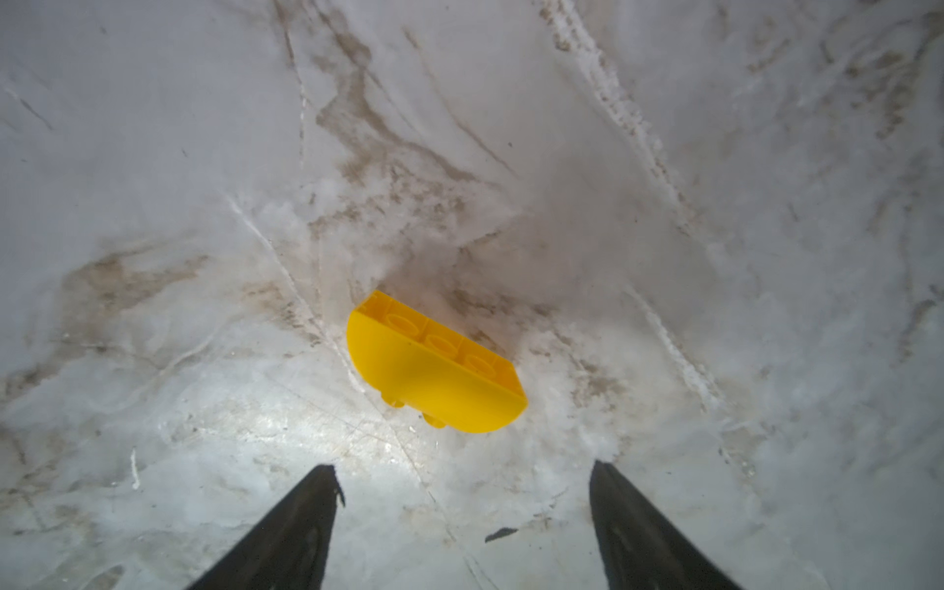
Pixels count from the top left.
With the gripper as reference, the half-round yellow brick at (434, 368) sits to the left.
